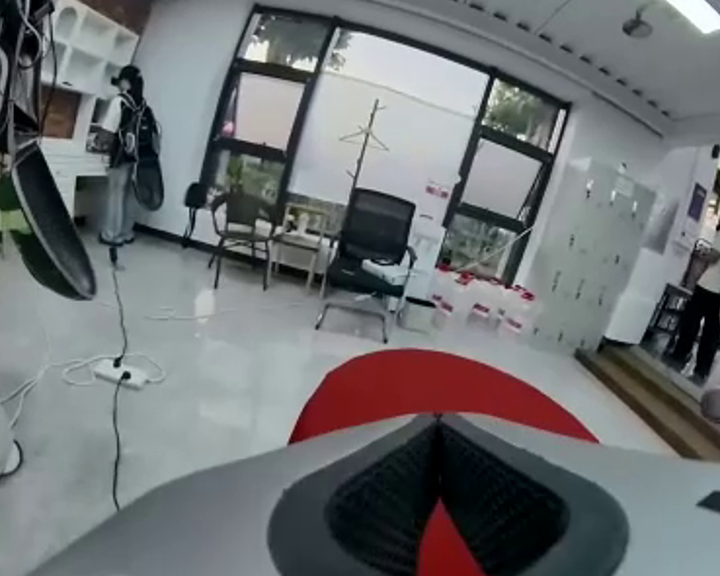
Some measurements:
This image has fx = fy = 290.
1. Are the camera and pixel <400, 143> separated by more than 4m?
no
2. What distance is pixel <309, 176> from the camera at?
2.83m
3. How far away does pixel <533, 108> sit from the point where this was shot?
2.34m
